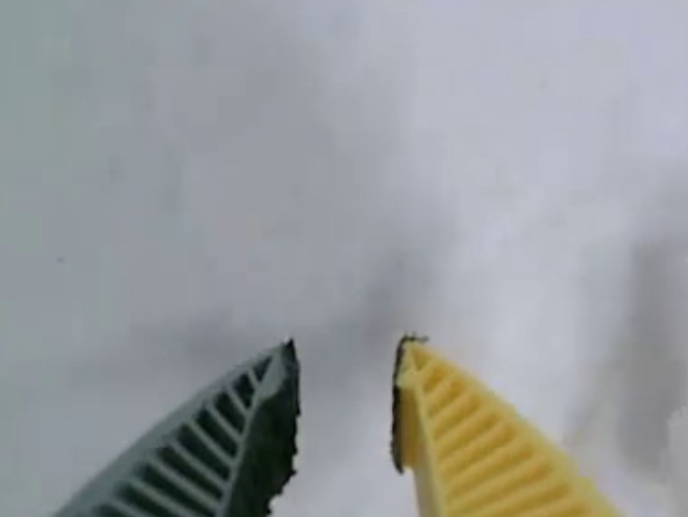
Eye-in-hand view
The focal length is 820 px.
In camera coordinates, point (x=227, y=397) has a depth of 0.114 metres.
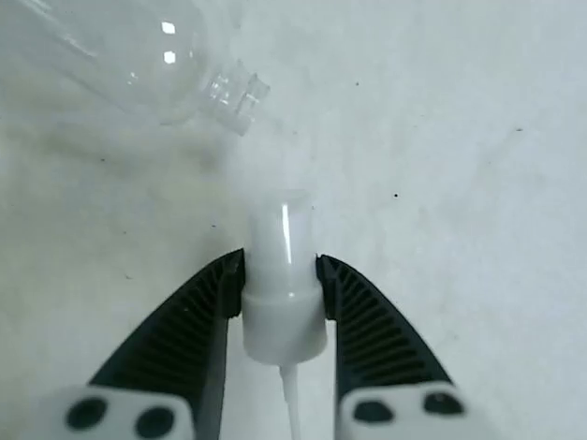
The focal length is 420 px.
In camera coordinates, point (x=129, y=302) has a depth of 0.169 metres.
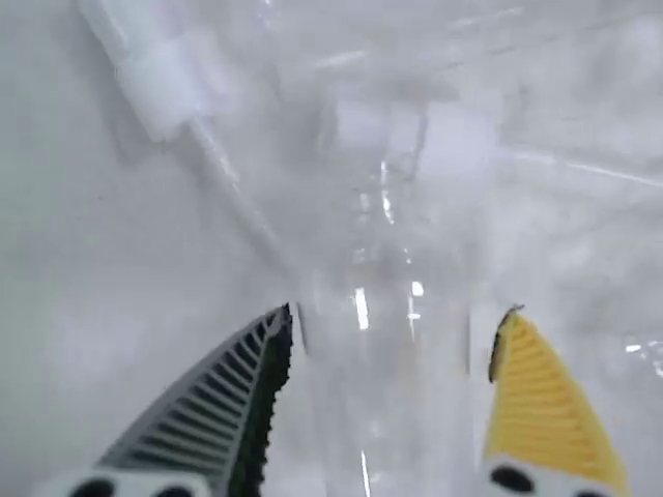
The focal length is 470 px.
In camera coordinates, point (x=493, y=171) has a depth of 0.138 metres.
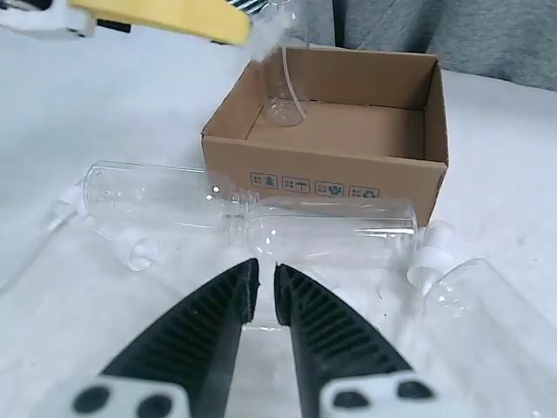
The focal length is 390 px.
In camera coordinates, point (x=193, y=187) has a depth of 0.310 metres.
